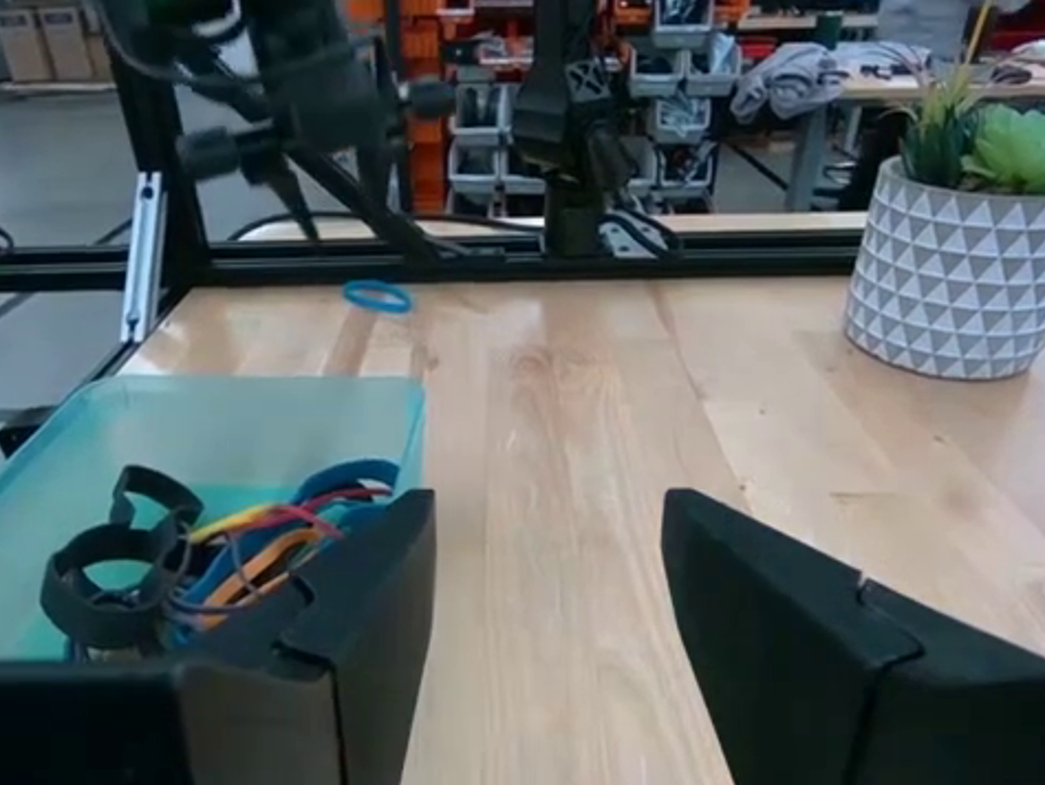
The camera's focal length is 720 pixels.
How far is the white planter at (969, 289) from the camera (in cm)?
47.1
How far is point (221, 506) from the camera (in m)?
0.40
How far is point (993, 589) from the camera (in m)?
0.33
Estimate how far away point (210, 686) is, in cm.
3.7
